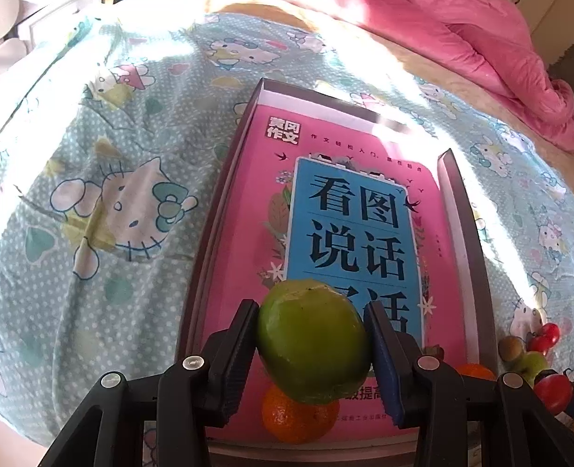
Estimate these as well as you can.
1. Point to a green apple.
(312, 341)
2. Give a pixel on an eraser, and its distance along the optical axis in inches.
I can't find the eraser in this picture.
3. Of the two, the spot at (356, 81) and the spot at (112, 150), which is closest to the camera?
The spot at (112, 150)
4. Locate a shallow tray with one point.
(214, 240)
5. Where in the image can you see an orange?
(297, 415)
